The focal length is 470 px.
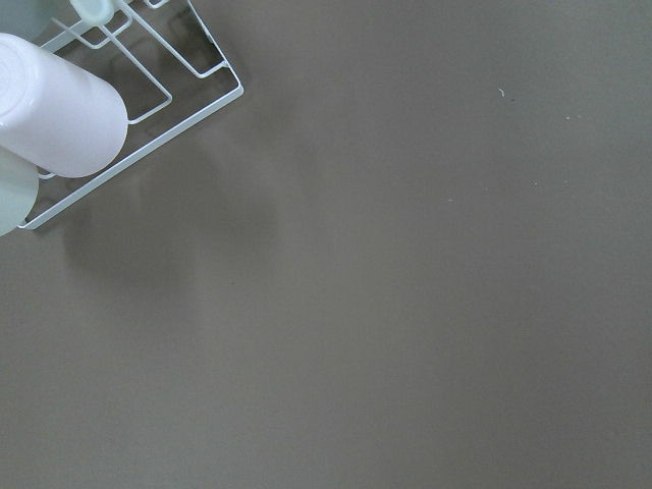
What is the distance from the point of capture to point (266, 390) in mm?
401

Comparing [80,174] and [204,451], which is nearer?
[80,174]

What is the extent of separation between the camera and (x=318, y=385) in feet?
1.311

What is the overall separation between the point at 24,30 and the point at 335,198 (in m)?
0.257

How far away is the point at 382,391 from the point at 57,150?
30.0 cm

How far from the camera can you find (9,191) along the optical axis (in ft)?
1.008

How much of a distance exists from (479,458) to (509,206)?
21.3 centimetres

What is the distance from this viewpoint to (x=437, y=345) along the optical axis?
399mm

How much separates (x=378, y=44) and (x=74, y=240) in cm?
31.8

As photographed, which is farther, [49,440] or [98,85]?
[49,440]

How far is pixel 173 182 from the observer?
1.362 ft

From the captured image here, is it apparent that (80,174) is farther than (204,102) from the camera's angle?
No

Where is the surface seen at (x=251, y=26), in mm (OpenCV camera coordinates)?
(-67, -196, 422)

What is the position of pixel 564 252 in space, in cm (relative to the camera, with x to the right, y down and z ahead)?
(20.2, 0.4, 40.1)

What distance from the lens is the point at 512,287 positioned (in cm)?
40.0

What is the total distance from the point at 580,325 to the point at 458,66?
0.244m

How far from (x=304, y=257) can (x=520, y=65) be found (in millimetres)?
252

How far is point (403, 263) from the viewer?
15.92 inches

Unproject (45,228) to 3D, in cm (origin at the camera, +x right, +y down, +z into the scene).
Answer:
(-24.7, -1.6, 41.6)

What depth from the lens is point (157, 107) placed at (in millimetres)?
416

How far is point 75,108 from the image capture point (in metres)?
0.290
